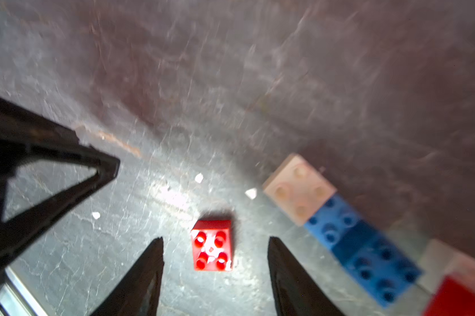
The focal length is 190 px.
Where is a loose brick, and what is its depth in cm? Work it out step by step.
Position in the image: (212, 244)
Endpoints: (192, 246), (231, 244)
Apparent size = sqrt((231 - 192)^2 + (246 - 244)^2) = 39 px
True size: about 3.2 cm
Depth = focal length * true size / apparent size = 190 * 3.2 / 39 = 15.6 cm
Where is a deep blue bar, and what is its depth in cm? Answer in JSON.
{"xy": [363, 246], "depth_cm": 11.9}
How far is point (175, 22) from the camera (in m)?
0.181
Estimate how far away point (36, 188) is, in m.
0.211
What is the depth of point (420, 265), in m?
0.145
